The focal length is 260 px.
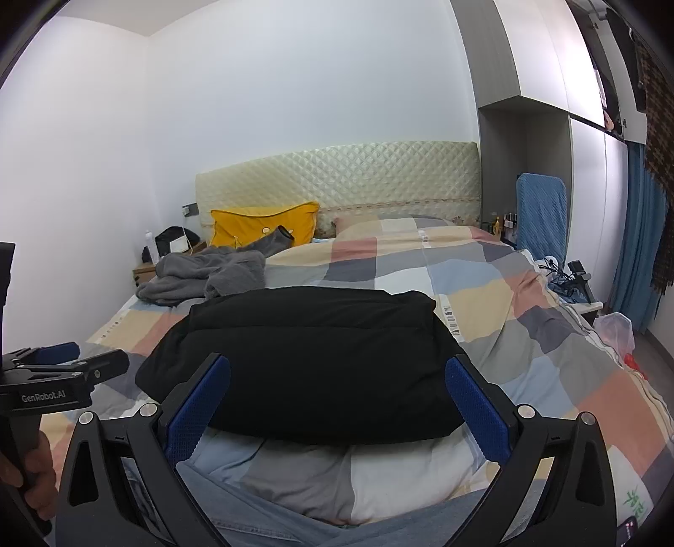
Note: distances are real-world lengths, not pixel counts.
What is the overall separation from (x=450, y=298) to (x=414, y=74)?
135.4 cm

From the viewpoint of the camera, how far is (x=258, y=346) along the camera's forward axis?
13.66 inches

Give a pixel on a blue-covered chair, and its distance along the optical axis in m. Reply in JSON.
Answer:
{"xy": [541, 215], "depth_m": 0.919}

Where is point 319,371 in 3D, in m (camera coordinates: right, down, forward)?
(-0.019, 0.116, 0.314)

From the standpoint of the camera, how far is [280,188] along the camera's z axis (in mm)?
1390

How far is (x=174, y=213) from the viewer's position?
1607mm

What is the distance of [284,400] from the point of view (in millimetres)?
299

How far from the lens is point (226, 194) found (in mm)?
1417

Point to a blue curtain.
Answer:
(636, 248)

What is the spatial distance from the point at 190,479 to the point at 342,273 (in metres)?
0.78

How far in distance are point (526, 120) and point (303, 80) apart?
140.2 centimetres

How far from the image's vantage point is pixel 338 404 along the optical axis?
28.9cm

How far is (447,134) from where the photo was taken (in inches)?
49.36

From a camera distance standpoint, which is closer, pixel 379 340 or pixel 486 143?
pixel 379 340

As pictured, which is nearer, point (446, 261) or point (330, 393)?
point (330, 393)

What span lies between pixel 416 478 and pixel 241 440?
27.8cm

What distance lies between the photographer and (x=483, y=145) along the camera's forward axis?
3.894ft

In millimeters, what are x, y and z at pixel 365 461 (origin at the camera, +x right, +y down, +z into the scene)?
(45, 261, 305)

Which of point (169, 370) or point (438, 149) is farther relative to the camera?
point (438, 149)
